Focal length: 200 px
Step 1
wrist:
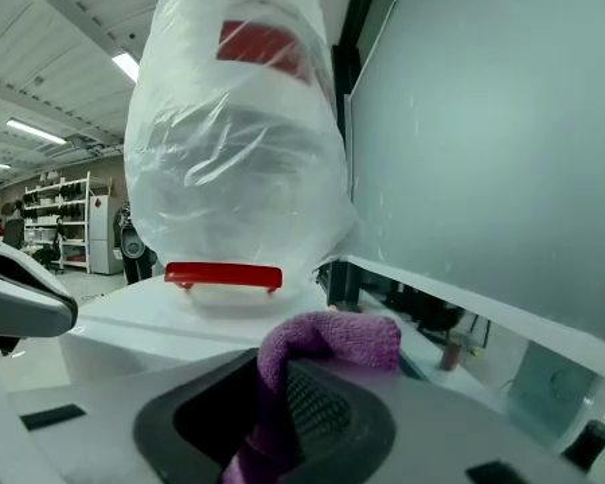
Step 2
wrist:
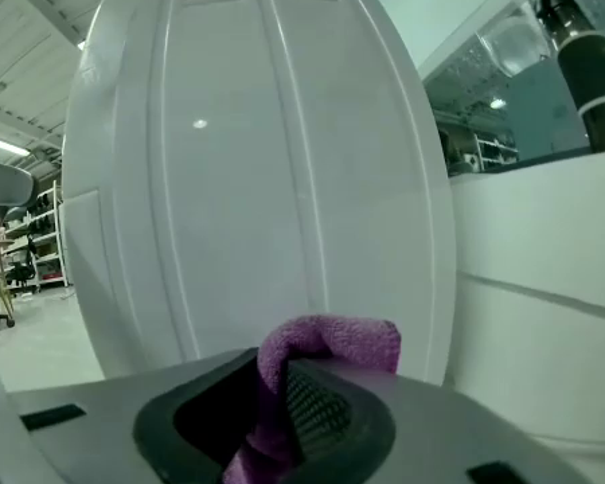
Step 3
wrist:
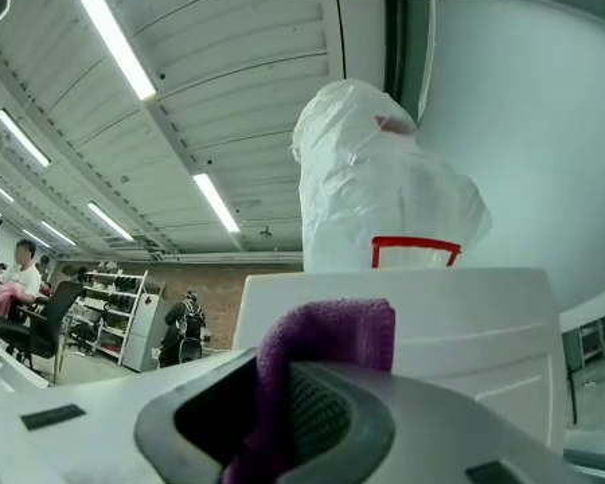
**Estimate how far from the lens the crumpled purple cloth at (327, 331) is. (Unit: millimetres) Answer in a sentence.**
It's roughly 94 mm from the lens.

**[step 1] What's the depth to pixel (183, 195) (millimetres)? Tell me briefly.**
Somewhere near 142 mm.

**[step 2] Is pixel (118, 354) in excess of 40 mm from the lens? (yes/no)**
Yes.

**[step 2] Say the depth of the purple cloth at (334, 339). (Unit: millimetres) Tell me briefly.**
92 mm from the camera.

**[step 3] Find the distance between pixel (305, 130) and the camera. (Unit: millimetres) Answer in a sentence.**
The depth is 399 mm.

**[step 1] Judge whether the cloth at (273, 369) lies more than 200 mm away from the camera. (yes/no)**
No.

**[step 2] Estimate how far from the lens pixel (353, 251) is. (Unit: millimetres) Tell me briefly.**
Approximately 123 mm.

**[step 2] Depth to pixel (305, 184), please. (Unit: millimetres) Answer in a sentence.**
It's 113 mm away.

